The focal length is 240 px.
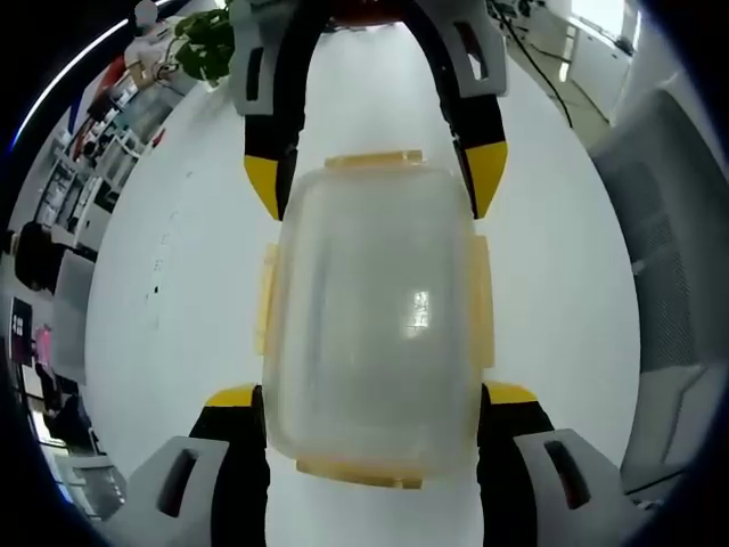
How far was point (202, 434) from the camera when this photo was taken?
5.5cm

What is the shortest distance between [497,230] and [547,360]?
117mm

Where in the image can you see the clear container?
[373,319]

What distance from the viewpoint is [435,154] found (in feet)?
0.717

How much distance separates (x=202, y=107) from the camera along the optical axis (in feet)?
1.446

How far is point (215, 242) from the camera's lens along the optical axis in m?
0.243

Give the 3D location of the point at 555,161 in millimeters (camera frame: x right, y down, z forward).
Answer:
(209, -128, 191)

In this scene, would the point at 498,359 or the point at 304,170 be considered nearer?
the point at 498,359

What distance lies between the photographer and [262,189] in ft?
0.391

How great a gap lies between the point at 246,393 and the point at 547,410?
0.208 metres

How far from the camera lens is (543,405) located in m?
0.134

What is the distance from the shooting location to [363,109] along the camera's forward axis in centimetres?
26.2

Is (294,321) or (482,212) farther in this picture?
(294,321)

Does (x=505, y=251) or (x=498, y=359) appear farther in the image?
(x=505, y=251)

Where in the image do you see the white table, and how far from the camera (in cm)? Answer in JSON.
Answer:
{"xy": [172, 284], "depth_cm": 24.4}

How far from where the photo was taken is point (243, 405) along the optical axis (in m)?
0.077

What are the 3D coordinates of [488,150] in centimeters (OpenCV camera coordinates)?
(5.3, -5.6, 9.0)

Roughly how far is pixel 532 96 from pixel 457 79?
33.1cm

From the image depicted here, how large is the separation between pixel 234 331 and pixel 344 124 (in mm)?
266
